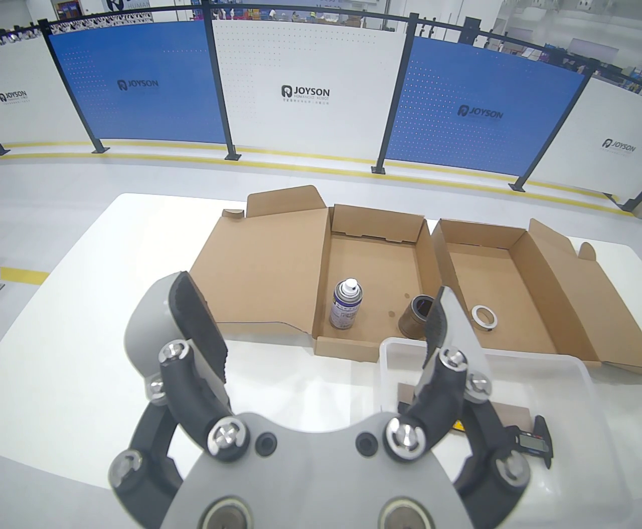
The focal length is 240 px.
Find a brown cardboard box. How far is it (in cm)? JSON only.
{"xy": [268, 269], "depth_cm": 44.9}
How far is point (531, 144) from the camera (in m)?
2.071
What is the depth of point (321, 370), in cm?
38.3
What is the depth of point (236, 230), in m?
0.549
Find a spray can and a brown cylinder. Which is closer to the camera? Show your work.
Spray can: pixel (348, 294), depth ≈ 35.1 cm
Brown cylinder: pixel (411, 324), depth ≈ 39.5 cm
Depths: 35.1 < 39.5
Closer to the camera: spray can
